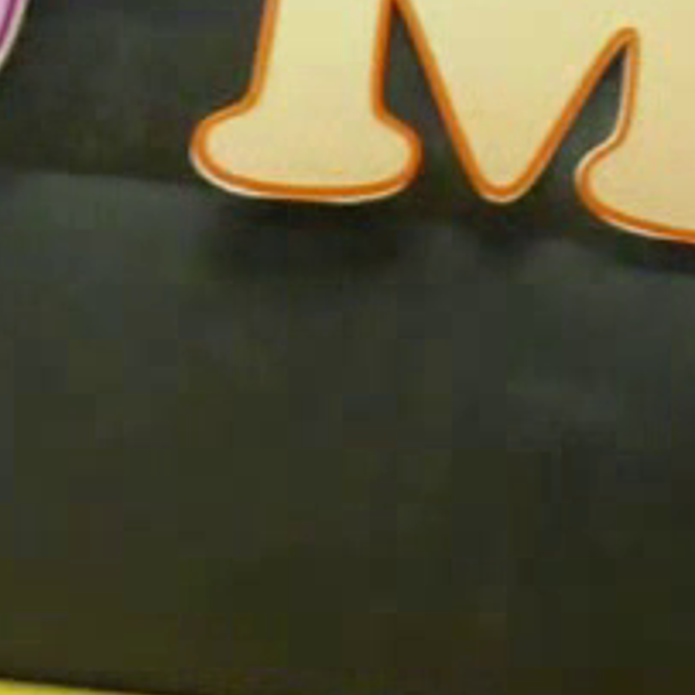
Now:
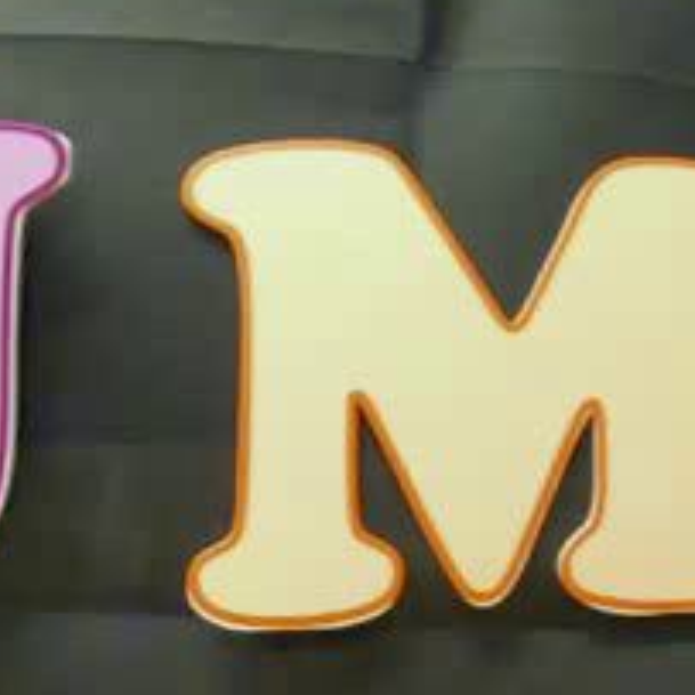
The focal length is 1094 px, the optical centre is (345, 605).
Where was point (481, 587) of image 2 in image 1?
[497, 181]
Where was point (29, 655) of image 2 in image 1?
[7, 221]
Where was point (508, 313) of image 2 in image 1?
out of view
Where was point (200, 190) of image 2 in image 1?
out of view
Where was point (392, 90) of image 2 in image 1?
out of view
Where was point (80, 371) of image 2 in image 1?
out of view
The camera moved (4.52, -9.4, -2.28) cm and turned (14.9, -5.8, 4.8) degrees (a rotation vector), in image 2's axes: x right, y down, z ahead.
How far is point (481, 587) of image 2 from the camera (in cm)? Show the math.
In image 1: (497, 181)
Lens distortion: too large to triangulate
Depth ~ 59.0 cm
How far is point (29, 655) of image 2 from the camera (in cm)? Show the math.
In image 1: (7, 221)
Lens distortion: too large to triangulate
Depth ~ 57.8 cm
